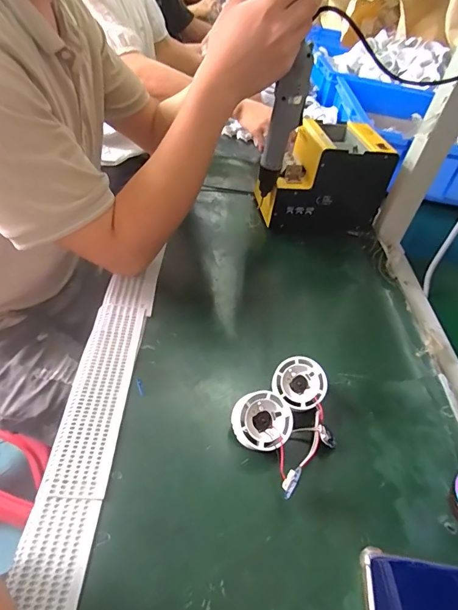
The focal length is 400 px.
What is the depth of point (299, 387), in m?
0.414
